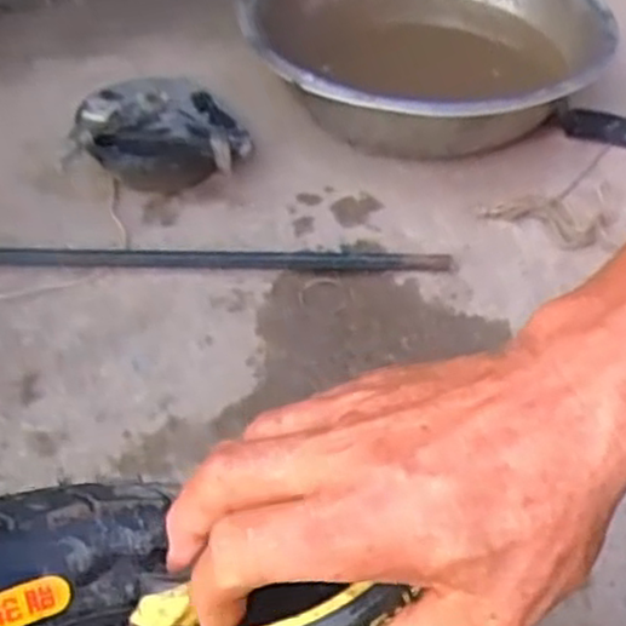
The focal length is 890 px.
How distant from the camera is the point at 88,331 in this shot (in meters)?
0.738

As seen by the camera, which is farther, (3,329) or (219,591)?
(3,329)

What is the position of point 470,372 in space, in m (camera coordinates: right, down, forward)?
(0.051, 0.019, 0.290)

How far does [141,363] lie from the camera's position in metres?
0.715

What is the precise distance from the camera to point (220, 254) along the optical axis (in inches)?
31.24

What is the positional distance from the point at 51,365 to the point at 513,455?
20.47 inches

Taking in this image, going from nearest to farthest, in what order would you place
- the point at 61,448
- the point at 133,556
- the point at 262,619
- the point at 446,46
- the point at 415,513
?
the point at 415,513 → the point at 262,619 → the point at 133,556 → the point at 61,448 → the point at 446,46

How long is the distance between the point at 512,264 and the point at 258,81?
15.33 inches

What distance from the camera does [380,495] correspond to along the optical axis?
26.5cm

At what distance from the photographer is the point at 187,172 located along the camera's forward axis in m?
0.850

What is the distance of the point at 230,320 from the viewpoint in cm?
74.3

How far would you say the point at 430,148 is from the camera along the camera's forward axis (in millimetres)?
891

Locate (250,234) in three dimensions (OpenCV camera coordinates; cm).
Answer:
(-5.7, -7.1, 81.5)

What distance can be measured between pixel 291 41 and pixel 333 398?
0.736 m

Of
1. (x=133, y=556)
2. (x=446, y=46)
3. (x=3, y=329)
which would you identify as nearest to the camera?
(x=133, y=556)

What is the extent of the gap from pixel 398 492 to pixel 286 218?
0.597 metres

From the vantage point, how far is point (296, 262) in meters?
0.789

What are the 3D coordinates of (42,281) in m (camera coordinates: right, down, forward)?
(-0.231, -0.026, 0.774)

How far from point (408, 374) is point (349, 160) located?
0.639 m

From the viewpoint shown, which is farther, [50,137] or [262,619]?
[50,137]

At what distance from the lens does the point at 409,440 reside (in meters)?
0.273

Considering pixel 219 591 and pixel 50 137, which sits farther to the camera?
pixel 50 137

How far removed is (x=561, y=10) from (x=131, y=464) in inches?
29.00
